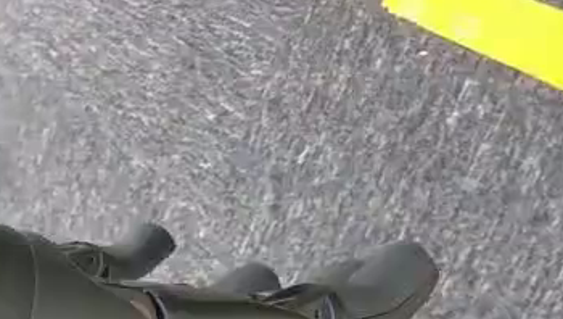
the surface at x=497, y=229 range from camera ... 0.545 metres
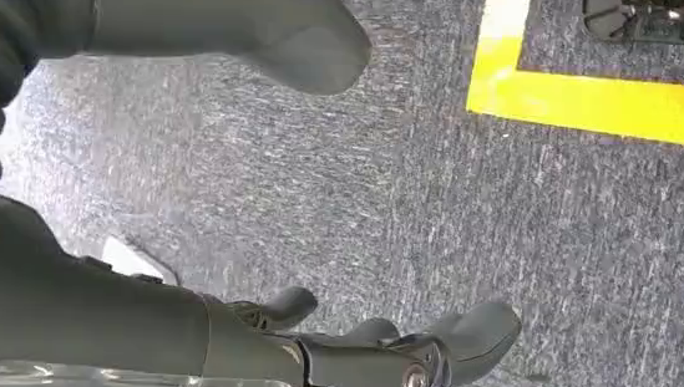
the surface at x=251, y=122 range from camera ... 0.838 metres
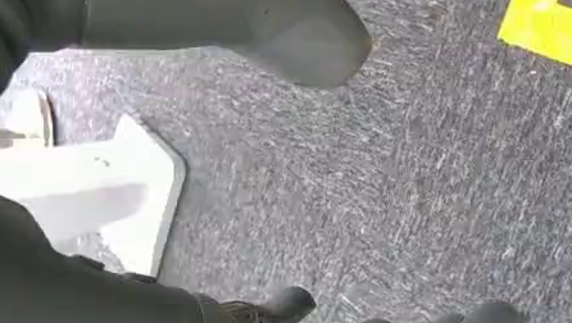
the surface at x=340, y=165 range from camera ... 0.739 metres
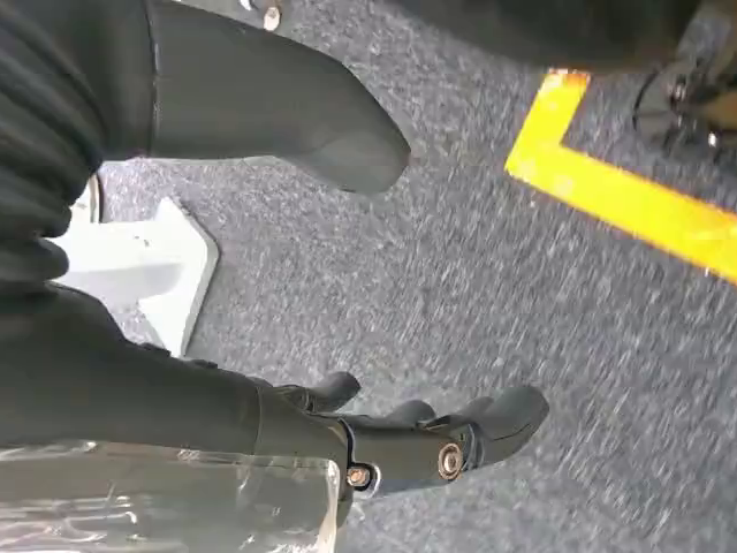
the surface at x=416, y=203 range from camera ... 0.670 metres
